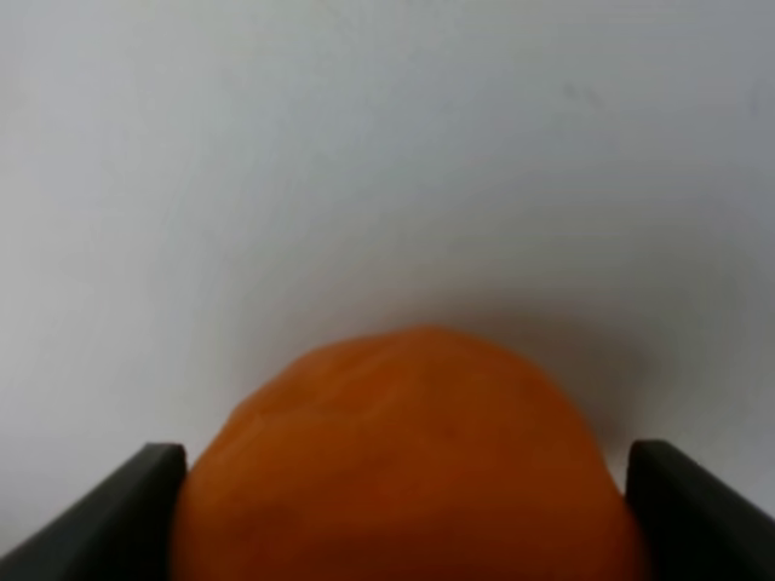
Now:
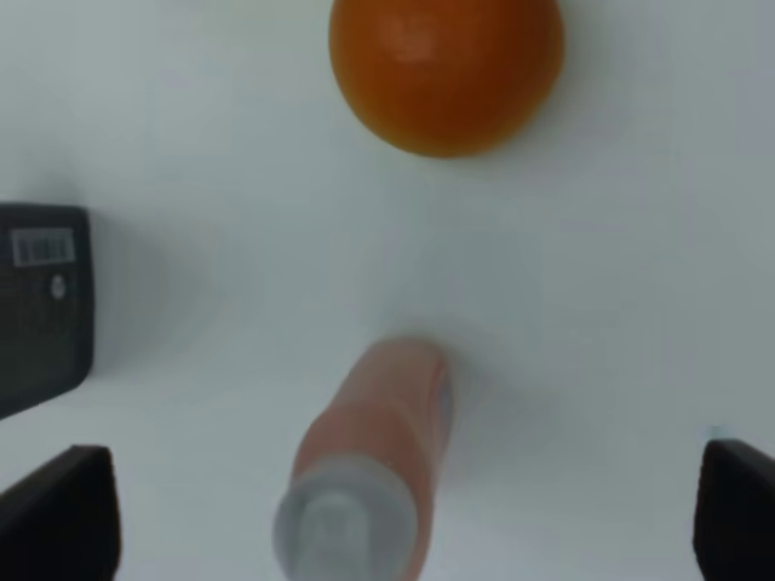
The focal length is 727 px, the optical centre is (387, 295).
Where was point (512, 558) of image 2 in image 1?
out of view
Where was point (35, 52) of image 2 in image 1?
out of view
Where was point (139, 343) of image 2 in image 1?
out of view
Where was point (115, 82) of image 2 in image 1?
out of view
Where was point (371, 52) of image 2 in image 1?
out of view
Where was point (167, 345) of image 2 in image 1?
out of view
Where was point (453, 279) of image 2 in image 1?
out of view
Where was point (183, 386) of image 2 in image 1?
out of view
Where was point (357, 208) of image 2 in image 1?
out of view
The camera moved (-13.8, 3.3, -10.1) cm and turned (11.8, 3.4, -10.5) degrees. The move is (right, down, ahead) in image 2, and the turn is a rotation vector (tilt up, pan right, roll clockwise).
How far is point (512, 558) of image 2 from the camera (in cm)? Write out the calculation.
In image 1: out of view, so can't triangulate
Depth: about 25.2 cm
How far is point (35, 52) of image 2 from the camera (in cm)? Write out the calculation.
In image 1: out of view, so can't triangulate
Depth: about 25.0 cm
